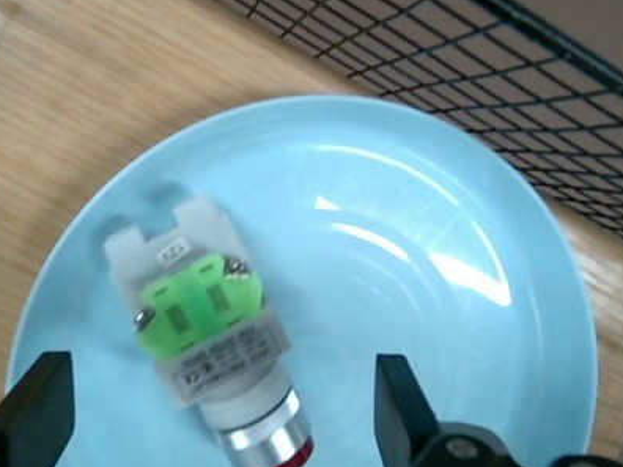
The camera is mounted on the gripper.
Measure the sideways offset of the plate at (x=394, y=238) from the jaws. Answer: right by 0.054m
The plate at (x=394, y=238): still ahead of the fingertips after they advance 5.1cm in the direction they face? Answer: no
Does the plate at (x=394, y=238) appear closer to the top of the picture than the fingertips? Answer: yes
